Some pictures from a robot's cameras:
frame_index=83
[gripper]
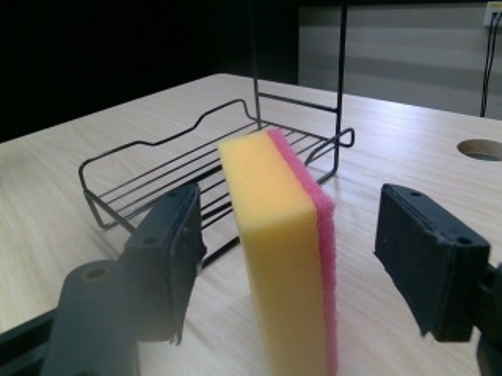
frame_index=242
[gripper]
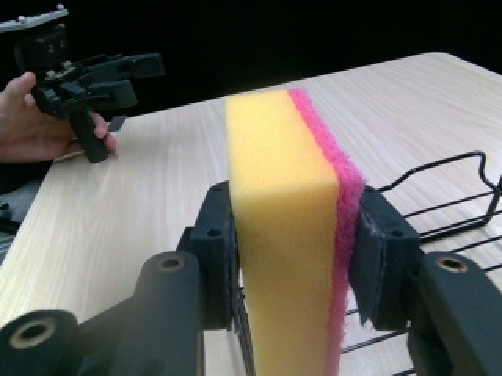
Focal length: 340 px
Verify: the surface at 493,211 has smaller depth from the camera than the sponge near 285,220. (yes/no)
No.
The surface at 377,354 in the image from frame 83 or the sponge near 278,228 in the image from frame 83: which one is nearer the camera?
sponge near 278,228 in the image from frame 83
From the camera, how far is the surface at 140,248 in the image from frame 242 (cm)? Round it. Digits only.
29
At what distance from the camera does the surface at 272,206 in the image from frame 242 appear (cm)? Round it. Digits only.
8
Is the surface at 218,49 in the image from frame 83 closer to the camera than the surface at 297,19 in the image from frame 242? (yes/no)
No.
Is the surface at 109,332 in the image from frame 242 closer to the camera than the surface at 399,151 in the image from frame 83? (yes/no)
Yes.
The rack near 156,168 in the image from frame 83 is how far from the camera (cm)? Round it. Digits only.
39
